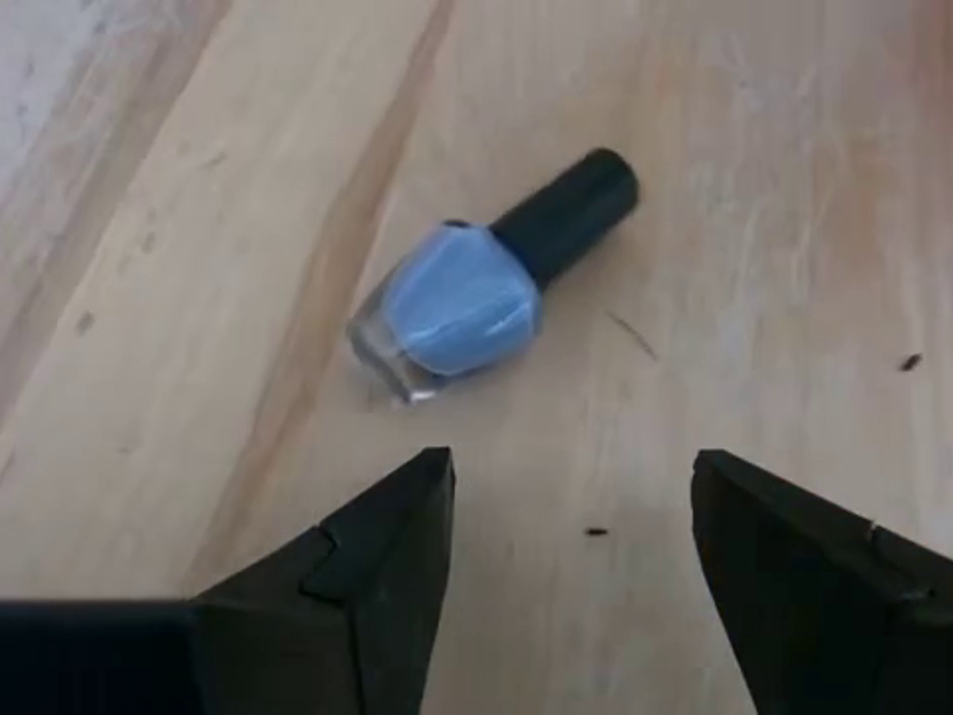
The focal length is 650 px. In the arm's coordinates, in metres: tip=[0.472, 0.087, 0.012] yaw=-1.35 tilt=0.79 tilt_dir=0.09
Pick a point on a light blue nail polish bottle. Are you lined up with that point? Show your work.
Light blue nail polish bottle: pixel (459, 300)
Where the gripper would land if lowered vertically: (563, 478)
Gap right in the image: about -0.020 m
Gap up in the image: about 0.025 m
Image right, in the arm's axes = (cos(yaw), sin(yaw)) = (cos(-1.35), sin(-1.35)) = (0.219, -0.976)
Image up, in the arm's axes = (-sin(yaw), cos(yaw)) = (0.976, 0.219)
Move = gap right * image right + gap up * image up = -0.020 * (0.219, -0.976) + 0.025 * (0.976, 0.219) = (0.020, 0.025) m
Goal = tip + move = (0.472, 0.087) + (0.020, 0.025) = (0.492, 0.112) m
Distance to move = sqrt(0.020^2 + 0.025^2) = 0.032 m
Lined up (within 0.02 m)? 0.032 >= 0.02, so no
